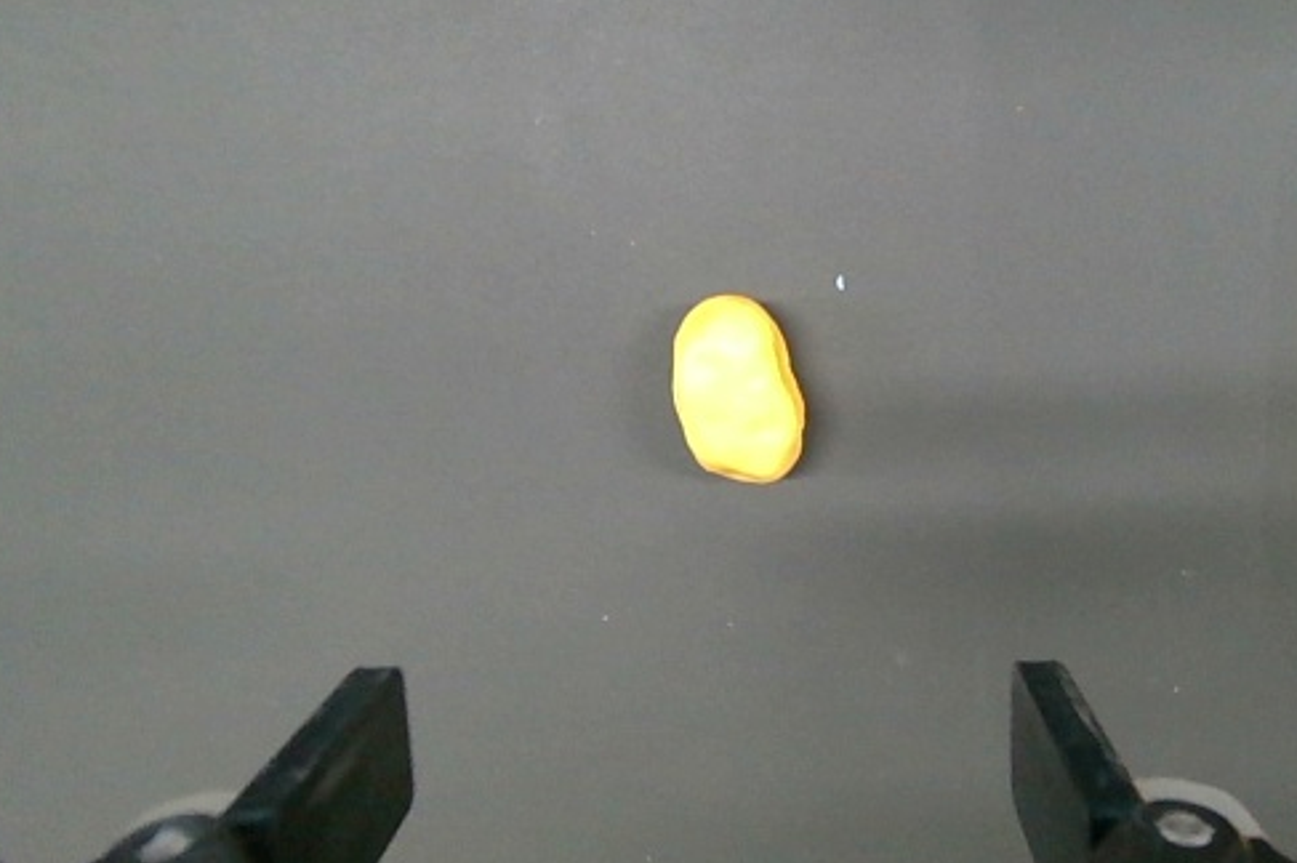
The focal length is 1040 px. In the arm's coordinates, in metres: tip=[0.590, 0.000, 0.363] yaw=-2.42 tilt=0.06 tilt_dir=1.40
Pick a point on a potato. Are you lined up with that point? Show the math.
Potato: pixel (741, 390)
Where the gripper would land: (789, 386)
Offset right in the image ~ -0.021 m
Offset up in the image ~ 0.000 m
Image right, in the arm's axes = (cos(yaw), sin(yaw)) = (cos(-2.42), sin(-2.42)) = (-0.751, -0.661)
Image up, in the arm's axes = (-sin(yaw), cos(yaw)) = (0.661, -0.751)
Move = offset right * image right + offset up * image up = -0.021 * (-0.751, -0.661) + 0.000 * (0.661, -0.751) = (0.016, 0.014) m
Target = tip + move = (0.590, 0.000) + (0.016, 0.014) = (0.606, 0.014) m
Length of the move = sqrt(0.016**2 + 0.014**2) = 0.021 m
Lined up (within 0.02 m)? 0.021 >= 0.02, so no
